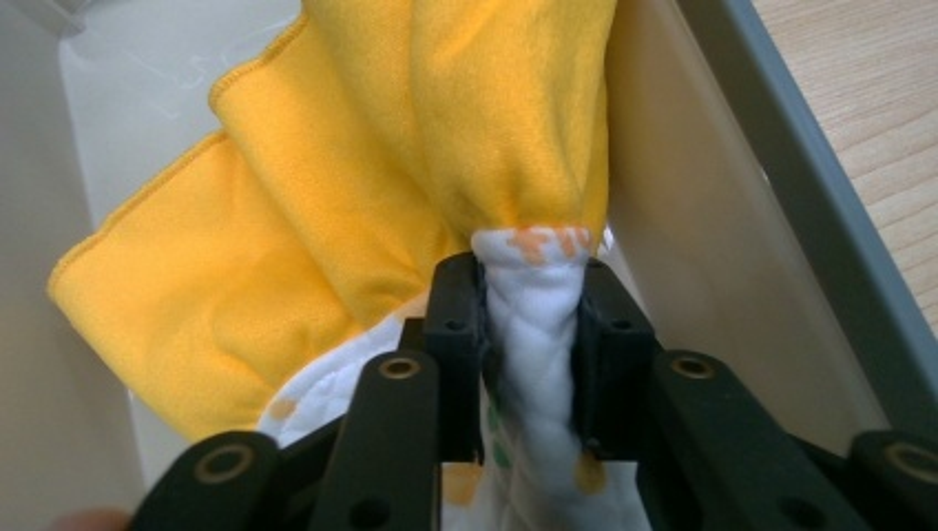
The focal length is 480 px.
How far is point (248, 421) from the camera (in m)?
0.111
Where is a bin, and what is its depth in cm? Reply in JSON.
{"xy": [746, 255], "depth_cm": 10.1}
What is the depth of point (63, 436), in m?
0.135
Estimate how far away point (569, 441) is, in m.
0.084
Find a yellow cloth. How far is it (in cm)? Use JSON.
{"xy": [412, 136], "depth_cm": 8.6}
